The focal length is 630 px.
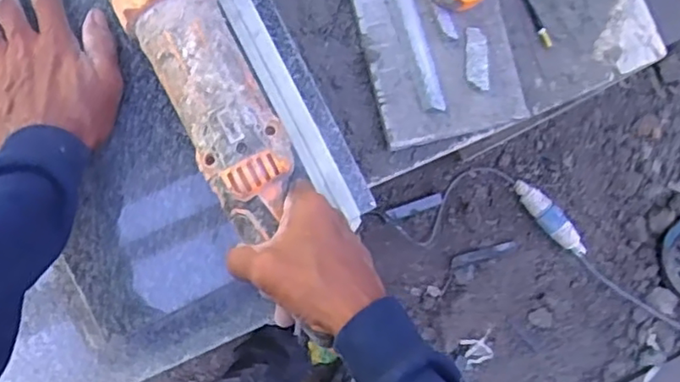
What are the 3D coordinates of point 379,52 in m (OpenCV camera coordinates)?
(0.035, -0.123, 0.557)

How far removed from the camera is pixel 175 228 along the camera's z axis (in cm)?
51.1

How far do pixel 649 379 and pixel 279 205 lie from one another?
1094 millimetres

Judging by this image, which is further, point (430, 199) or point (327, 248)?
point (430, 199)

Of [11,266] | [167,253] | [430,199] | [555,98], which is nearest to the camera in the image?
[11,266]

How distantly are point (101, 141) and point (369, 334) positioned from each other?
0.868 feet

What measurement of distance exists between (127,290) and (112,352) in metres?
0.059

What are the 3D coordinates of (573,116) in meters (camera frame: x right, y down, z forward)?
(0.479, -0.154, 1.291)

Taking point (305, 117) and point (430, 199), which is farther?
point (430, 199)

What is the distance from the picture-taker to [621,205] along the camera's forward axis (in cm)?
130.6

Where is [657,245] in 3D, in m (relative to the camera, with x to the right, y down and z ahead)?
(0.654, 0.112, 1.293)

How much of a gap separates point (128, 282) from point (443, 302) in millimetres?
884

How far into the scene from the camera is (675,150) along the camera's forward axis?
1316 mm

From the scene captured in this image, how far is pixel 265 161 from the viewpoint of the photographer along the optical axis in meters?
0.442

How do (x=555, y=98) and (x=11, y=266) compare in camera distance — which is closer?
(x=11, y=266)

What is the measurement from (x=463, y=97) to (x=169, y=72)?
0.842 ft

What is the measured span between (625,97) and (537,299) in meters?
0.469

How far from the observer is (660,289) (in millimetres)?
1273

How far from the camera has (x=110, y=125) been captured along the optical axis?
0.496m

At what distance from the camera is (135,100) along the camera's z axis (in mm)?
511

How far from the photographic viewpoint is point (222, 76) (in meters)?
0.444

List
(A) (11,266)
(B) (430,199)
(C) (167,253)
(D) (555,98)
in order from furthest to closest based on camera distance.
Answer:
(B) (430,199) > (D) (555,98) > (C) (167,253) > (A) (11,266)

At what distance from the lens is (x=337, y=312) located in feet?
1.302
